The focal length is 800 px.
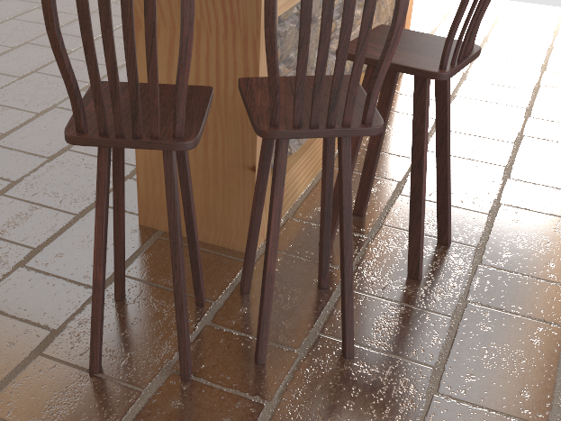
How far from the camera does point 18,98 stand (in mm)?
4534

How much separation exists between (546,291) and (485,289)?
0.76 feet

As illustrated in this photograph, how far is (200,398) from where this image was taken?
2.54 meters

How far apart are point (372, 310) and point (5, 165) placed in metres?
1.97

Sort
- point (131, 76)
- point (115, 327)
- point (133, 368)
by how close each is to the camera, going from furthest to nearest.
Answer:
point (115, 327), point (133, 368), point (131, 76)

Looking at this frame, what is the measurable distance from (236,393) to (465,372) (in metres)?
0.77

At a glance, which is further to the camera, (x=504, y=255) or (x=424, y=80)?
(x=504, y=255)

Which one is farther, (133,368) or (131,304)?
(131,304)

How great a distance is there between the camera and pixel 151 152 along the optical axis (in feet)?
10.5

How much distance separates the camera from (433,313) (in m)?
2.99

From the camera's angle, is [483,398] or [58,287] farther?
[58,287]

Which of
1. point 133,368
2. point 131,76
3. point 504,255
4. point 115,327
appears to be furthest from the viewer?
point 504,255

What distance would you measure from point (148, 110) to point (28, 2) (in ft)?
14.3

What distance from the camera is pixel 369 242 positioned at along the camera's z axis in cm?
339

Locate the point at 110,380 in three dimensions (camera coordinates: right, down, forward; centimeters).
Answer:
(-55, 55, 258)

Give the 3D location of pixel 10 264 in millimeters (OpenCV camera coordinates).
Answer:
(-1071, 214, 3113)

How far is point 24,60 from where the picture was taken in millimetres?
5068

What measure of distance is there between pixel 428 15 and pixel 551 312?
3734mm

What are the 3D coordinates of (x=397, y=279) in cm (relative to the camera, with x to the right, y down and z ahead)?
(46, 27, 317)

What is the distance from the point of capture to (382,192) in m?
3.76

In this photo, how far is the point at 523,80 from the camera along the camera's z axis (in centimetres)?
511

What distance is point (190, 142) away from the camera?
2.19 metres

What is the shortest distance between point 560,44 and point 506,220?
2.67m
